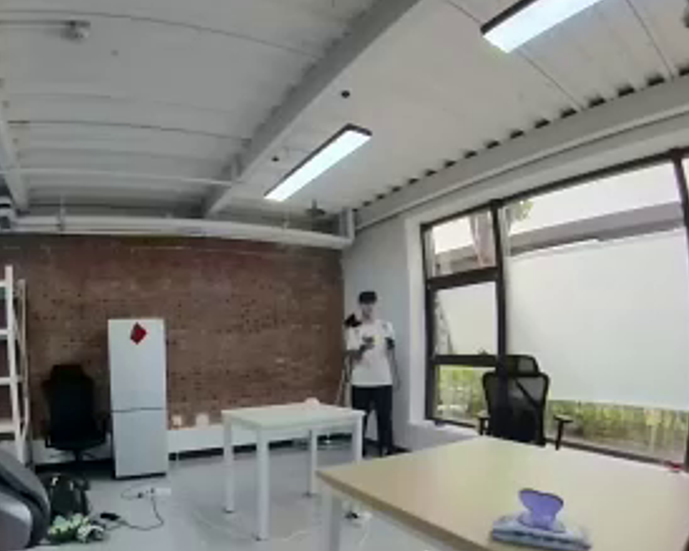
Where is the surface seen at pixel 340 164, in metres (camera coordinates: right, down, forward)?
(-0.009, -1.139, 4.166)

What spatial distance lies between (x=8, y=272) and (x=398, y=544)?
3.900 meters

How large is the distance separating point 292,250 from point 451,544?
15.538 feet

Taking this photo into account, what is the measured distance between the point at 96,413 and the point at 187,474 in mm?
1201

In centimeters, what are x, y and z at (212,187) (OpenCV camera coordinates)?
(-139.0, -103.1, 415.7)

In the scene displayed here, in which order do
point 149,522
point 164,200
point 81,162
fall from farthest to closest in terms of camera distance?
1. point 164,200
2. point 81,162
3. point 149,522

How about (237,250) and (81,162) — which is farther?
(237,250)

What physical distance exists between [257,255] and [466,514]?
14.446 ft

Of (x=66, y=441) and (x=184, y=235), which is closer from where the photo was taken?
(x=66, y=441)

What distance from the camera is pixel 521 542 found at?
0.765 metres

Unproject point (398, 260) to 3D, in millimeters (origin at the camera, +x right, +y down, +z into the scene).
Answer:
(662, -189, 5023)

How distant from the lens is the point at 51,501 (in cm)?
156.9

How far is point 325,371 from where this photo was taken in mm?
5371

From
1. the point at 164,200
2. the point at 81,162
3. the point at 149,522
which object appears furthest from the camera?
the point at 164,200

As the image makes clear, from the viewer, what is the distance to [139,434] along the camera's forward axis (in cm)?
303.3

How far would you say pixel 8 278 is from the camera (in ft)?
8.264

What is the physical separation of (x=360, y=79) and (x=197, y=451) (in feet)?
13.459

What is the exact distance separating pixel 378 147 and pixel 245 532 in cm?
356.2

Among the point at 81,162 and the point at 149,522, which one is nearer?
the point at 149,522

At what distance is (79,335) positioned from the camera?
3.356 metres

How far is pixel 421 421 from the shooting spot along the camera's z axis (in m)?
4.566

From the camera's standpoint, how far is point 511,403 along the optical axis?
10.468 ft

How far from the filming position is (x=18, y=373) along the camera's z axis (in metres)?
2.744
